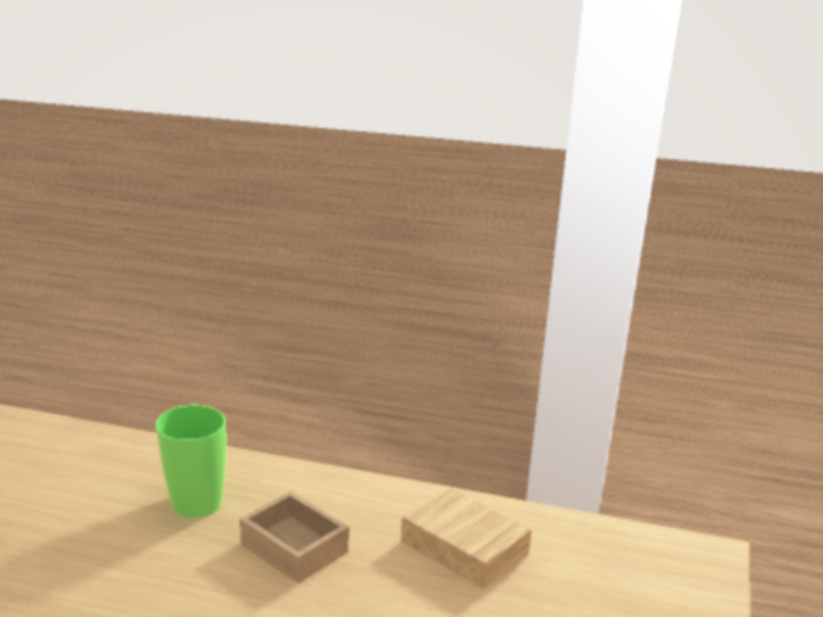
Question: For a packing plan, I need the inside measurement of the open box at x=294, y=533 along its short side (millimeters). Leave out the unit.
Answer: 56

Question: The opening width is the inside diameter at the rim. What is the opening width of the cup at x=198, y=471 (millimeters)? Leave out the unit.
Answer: 66

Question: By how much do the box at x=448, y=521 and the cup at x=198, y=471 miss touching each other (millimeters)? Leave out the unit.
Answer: 186

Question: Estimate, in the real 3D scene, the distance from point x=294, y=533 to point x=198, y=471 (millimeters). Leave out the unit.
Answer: 113

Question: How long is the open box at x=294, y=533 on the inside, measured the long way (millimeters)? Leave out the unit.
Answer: 71

